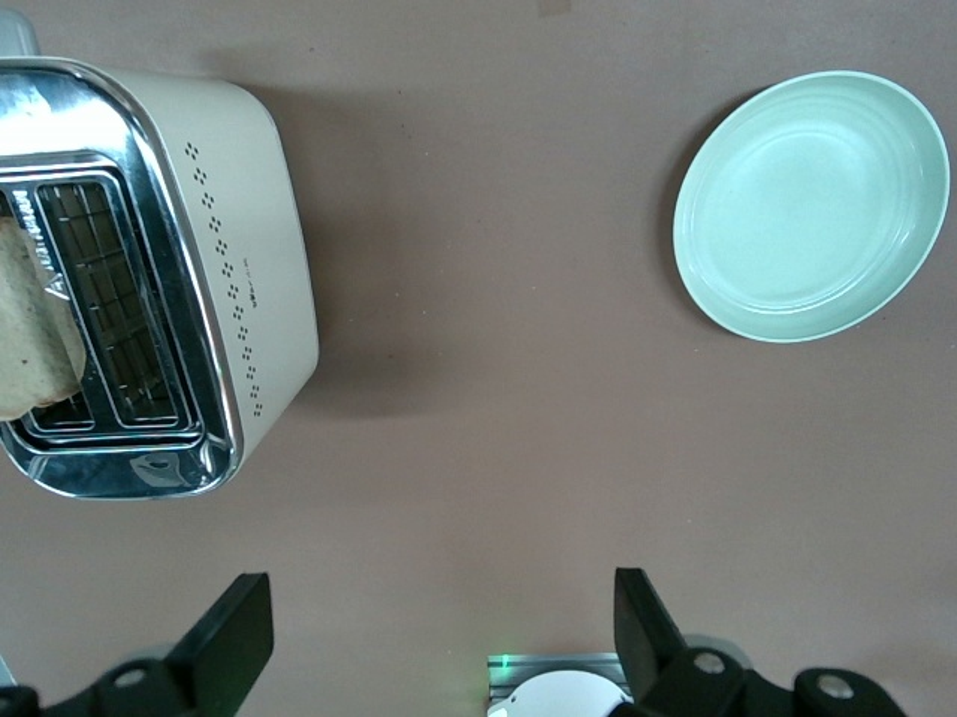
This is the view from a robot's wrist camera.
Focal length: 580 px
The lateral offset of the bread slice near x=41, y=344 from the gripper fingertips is 9 inches left.
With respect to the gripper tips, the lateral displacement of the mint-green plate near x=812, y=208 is 10 inches right.
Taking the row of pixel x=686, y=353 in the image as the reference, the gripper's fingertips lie below it.
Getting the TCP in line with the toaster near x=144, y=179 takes 6 inches left and 6 inches up.
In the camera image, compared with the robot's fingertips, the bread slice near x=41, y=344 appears higher.
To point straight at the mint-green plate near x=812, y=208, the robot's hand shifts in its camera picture up.
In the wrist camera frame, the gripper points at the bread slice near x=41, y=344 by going up.
